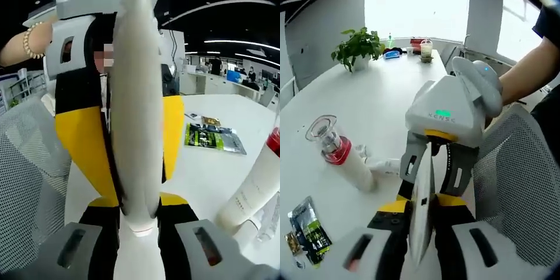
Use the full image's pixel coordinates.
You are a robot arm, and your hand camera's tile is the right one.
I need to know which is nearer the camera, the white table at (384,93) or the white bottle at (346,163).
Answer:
The white bottle is closer to the camera.
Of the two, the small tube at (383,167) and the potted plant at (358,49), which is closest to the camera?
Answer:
The small tube is the nearer one.
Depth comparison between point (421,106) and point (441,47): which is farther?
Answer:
Point (441,47), it's more distant.
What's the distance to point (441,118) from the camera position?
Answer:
It's about 3.2 in away.
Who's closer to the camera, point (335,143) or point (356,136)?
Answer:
I'd say point (335,143).
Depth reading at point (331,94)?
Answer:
It's 18.9 in away.
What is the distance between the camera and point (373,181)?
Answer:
Estimated at 8.7 in.
